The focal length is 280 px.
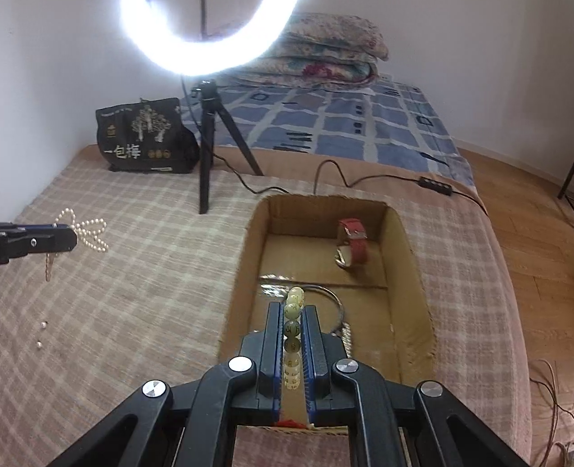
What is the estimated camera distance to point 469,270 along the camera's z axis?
320mm

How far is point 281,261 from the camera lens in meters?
0.336

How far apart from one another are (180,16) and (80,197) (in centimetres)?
82.1

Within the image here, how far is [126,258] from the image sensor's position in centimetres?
34.4

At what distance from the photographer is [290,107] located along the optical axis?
2.666ft

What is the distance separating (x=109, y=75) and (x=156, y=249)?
2.123 ft

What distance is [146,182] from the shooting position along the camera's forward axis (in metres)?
0.482

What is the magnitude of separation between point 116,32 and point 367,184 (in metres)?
0.836

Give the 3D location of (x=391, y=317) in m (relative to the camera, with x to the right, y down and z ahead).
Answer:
(0.114, 0.091, 0.279)

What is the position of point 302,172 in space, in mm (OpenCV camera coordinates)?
(28, -110, 492)

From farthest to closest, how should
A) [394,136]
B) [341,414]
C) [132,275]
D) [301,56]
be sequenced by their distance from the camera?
[301,56]
[394,136]
[132,275]
[341,414]

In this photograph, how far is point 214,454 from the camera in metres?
0.041

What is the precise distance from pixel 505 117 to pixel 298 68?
4.083 ft

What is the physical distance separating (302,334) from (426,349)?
168 millimetres

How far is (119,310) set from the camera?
0.930 feet

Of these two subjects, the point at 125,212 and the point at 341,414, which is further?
the point at 125,212

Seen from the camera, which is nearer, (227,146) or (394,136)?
(227,146)

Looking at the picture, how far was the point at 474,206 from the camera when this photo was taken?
0.429 metres

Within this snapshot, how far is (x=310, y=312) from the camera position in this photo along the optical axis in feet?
0.364

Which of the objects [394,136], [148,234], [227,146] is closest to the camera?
[148,234]

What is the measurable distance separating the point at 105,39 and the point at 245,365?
90.4cm

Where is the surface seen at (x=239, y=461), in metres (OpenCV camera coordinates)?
(-0.042, 0.196, 0.177)

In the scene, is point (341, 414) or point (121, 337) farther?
point (121, 337)
